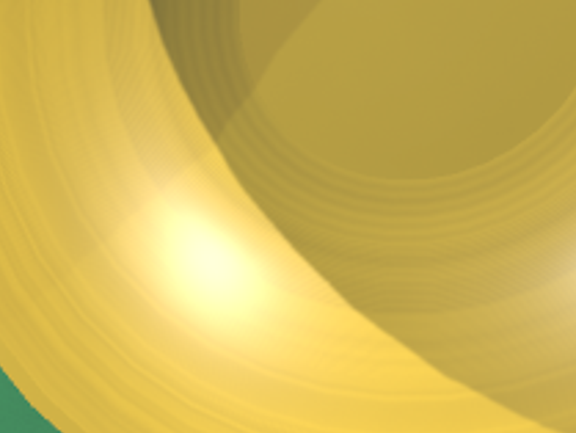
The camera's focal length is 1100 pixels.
| the spot at <243, 293> to the bowl at pixel <472, 144> straight line | 0.05m |
| further back: the spot at <1, 329> or the bowl at pixel <472, 144> | the bowl at pixel <472, 144> |
| measured depth of the spot at <285, 431> | 0.20m |
| real distance the spot at <1, 329> to the spot at <285, 431> | 0.06m |
